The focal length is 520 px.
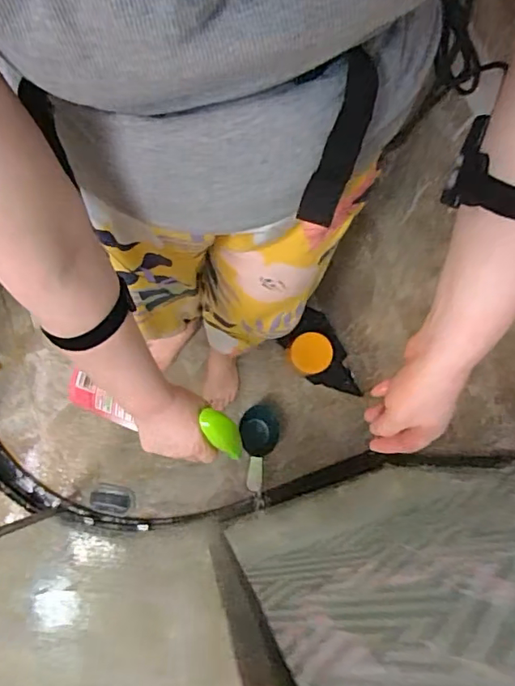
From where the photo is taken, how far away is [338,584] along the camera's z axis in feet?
1.797

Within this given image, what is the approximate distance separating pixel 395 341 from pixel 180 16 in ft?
3.261

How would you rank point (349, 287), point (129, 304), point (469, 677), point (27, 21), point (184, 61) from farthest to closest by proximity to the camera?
point (349, 287), point (129, 304), point (469, 677), point (184, 61), point (27, 21)

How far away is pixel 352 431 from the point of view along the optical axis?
4.487 ft

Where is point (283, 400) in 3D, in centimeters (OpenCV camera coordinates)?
(5.3, 15.1, 138.0)

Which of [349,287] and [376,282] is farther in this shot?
[349,287]

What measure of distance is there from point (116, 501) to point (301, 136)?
1.116m

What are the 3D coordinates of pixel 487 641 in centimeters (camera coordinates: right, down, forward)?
(13.9, 18.9, 35.6)

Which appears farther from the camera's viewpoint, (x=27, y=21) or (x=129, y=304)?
(x=129, y=304)

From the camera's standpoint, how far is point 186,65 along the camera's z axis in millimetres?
255

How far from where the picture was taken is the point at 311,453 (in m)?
1.341

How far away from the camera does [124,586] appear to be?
4.749 feet

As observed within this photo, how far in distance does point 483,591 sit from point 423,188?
58.9 cm

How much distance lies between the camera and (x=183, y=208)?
1.484 ft

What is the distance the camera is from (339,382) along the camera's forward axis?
1426 mm

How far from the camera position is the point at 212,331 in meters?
1.090

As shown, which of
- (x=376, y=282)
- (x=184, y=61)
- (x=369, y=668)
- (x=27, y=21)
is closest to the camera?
(x=27, y=21)

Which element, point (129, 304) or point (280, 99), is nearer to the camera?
point (280, 99)

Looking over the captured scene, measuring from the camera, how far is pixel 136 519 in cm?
127.4

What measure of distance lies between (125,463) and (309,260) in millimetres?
873

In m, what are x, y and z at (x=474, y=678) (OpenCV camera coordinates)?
(0.118, 0.190, 0.318)

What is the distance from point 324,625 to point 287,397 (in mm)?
946

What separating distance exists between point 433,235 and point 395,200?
10.5cm
